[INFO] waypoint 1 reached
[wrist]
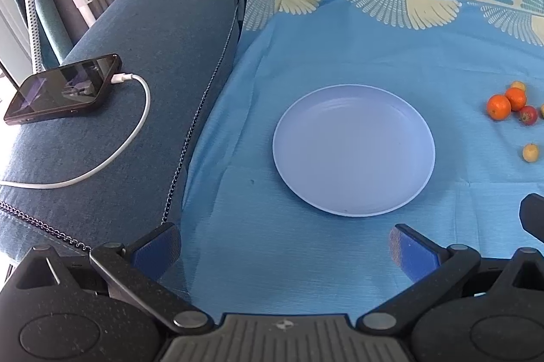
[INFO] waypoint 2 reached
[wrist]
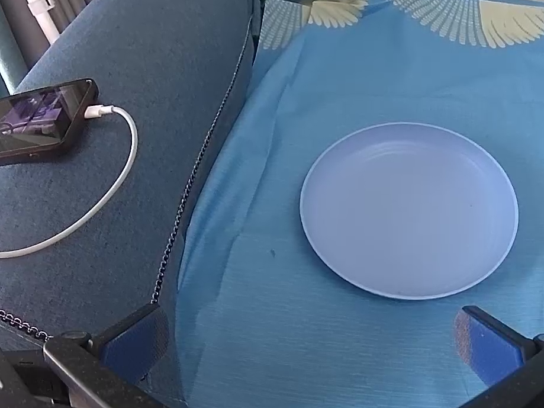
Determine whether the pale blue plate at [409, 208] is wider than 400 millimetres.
No
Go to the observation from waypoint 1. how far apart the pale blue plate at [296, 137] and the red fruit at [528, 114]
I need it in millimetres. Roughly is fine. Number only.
342
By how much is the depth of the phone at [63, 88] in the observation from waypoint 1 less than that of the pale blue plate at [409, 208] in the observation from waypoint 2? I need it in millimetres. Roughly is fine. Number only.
123
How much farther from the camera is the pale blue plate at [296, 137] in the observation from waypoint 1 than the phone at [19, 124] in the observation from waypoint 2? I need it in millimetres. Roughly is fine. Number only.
117
